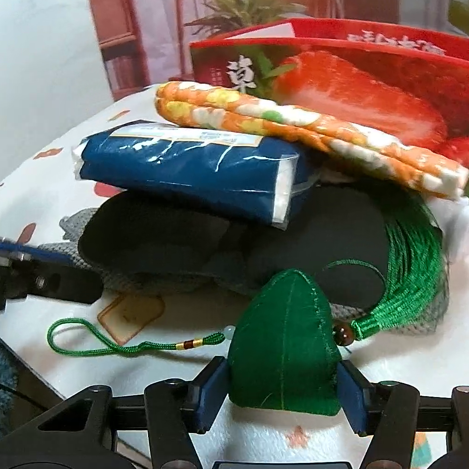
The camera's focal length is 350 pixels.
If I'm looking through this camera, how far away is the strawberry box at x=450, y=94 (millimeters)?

About 210 mm.

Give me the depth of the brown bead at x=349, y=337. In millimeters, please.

About 177 mm.

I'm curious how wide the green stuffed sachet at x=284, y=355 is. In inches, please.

About 1.7 in.

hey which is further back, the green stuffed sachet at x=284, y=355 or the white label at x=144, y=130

The white label.

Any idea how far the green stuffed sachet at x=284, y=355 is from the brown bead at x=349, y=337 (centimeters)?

About 4.8 cm.

